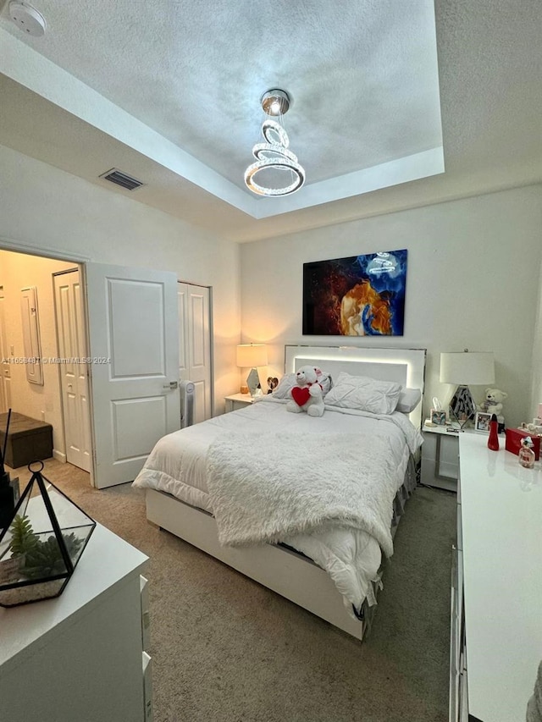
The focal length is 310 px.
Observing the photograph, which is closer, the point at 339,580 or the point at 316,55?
the point at 339,580

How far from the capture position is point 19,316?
360 centimetres

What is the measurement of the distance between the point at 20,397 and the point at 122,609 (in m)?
4.08

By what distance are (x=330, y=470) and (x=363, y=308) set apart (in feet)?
7.27

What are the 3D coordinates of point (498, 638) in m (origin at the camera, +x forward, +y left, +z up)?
(0.70, -0.51, -0.62)

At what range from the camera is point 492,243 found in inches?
108

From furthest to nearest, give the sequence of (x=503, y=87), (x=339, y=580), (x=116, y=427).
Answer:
1. (x=116, y=427)
2. (x=503, y=87)
3. (x=339, y=580)

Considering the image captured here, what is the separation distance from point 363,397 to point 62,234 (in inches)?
115

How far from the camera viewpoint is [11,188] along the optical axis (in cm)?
221

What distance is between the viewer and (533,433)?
1654 millimetres

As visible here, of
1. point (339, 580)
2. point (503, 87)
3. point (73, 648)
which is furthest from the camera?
point (503, 87)

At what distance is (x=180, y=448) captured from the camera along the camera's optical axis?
2.03 meters

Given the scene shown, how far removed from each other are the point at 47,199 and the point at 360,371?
3.18 meters

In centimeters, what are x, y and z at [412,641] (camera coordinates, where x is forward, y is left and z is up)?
(142, -65, -129)

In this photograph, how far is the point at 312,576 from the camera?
1477 mm

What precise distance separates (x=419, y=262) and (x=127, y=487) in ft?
11.6

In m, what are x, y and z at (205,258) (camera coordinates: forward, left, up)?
(3.79, 0.80, 1.25)

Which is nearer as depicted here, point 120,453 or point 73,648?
point 73,648

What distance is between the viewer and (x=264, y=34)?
155 centimetres

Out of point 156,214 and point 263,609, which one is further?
point 156,214

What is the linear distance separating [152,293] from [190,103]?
5.16 feet

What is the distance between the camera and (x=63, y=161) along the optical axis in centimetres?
232

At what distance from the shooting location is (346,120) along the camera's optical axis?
2.15 metres
